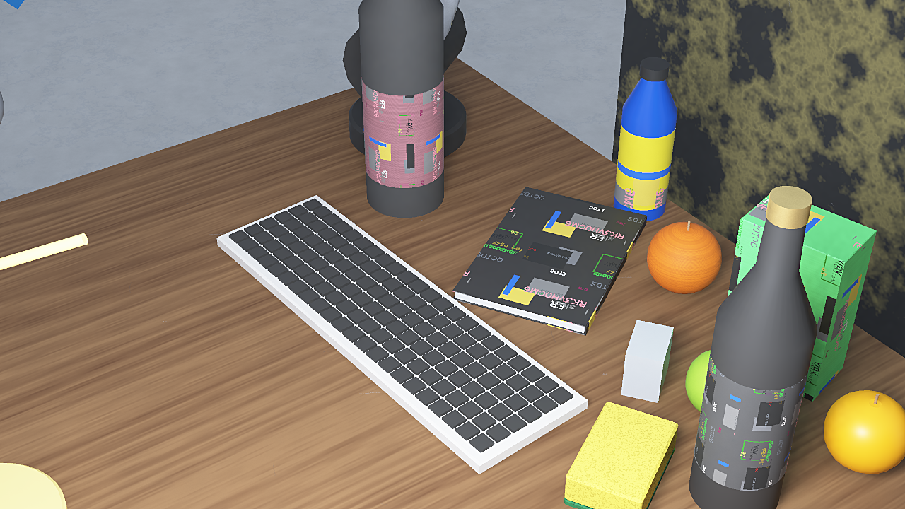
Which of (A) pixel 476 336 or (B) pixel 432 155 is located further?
(B) pixel 432 155

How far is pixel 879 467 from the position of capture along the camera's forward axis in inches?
41.90

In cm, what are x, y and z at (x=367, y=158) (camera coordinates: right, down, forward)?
(-9.4, -10.6, 138.9)

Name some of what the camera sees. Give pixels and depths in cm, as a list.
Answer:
- block (647, 361): 114.1 cm
- keyboard (404, 332): 121.9 cm

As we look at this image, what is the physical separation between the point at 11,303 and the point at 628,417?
63.4 cm

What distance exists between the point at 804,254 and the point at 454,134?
52.4 centimetres

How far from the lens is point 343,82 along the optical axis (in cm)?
338.4

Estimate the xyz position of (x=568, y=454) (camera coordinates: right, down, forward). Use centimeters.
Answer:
(10.3, 17.6, 111.2)

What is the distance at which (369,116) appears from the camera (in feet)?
4.423

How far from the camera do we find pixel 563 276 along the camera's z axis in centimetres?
130.1

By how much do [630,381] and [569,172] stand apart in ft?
1.262

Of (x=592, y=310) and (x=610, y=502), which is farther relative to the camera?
(x=592, y=310)

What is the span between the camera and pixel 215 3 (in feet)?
12.373

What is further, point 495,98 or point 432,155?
point 495,98

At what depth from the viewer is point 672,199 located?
195.0 centimetres

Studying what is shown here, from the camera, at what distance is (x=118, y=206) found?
1.422 m

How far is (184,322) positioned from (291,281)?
0.114 metres

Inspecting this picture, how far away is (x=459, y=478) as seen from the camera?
3.569 feet
